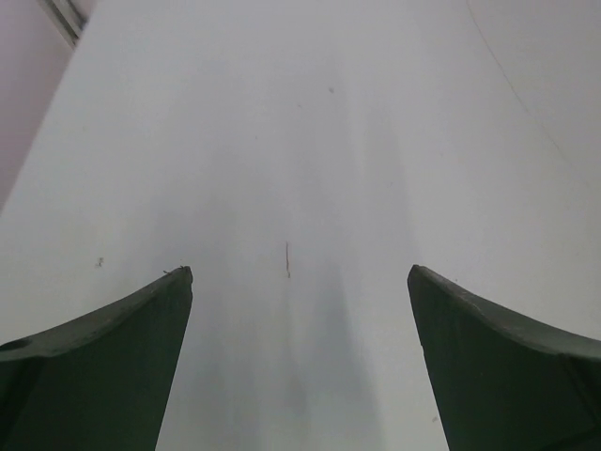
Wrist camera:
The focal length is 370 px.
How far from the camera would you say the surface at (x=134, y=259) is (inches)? 10.4 inches
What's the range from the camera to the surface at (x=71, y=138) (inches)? 13.3 inches
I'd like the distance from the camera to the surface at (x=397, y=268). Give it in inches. 9.1 inches
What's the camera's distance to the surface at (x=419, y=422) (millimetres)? 190 millimetres
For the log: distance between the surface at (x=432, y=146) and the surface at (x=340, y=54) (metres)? 0.135 metres
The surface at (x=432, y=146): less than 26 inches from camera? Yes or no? yes
